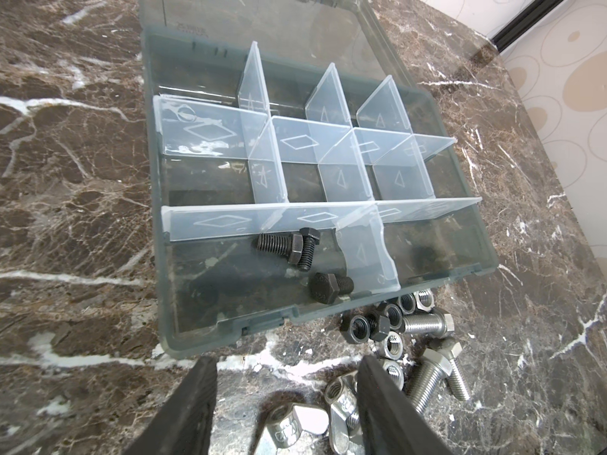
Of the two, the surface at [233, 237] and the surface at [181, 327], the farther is the surface at [233, 237].
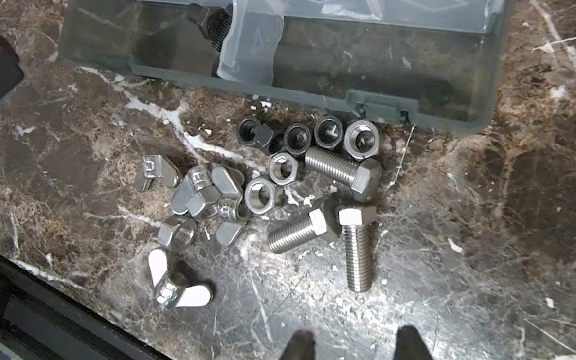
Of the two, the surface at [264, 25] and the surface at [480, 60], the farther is the surface at [264, 25].
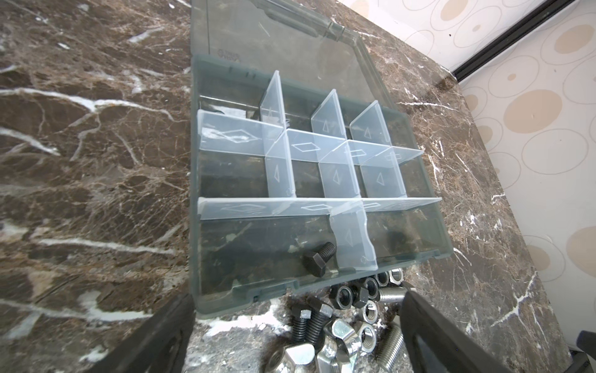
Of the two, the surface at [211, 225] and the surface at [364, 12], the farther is the surface at [364, 12].
